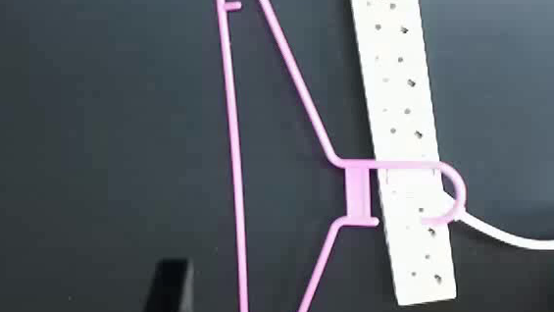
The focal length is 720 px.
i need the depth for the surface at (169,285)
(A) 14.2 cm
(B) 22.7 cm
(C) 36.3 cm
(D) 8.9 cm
A
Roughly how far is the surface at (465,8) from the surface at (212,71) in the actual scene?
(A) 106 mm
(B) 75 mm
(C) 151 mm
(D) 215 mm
D
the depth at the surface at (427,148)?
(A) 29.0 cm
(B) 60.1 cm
B
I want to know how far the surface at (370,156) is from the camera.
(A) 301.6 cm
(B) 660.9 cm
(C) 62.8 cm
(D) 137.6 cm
C
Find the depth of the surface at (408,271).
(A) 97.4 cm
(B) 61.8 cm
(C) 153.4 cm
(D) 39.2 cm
B
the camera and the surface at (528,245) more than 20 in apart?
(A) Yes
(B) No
A
